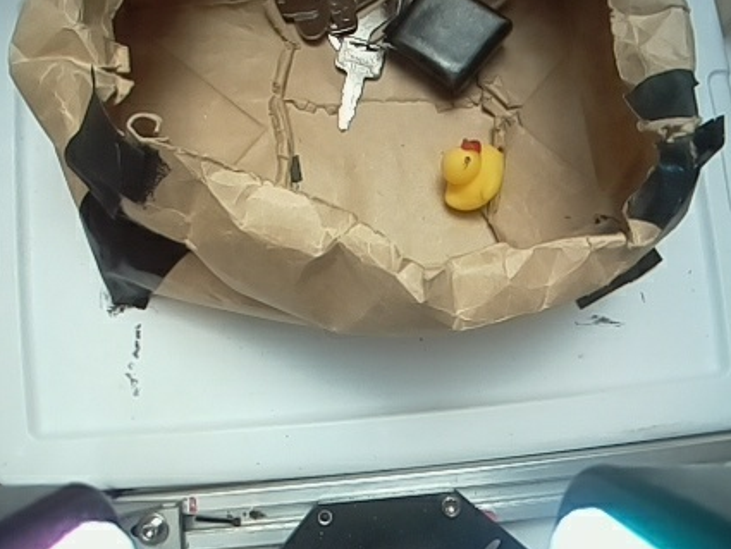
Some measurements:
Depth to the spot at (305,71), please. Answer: 31.5 centimetres
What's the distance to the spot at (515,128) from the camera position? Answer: 31.1 centimetres
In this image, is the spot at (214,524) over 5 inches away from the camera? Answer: yes
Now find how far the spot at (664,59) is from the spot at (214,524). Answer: 28.4 centimetres
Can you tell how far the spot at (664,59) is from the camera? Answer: 20.6 centimetres
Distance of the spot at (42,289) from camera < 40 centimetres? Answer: yes
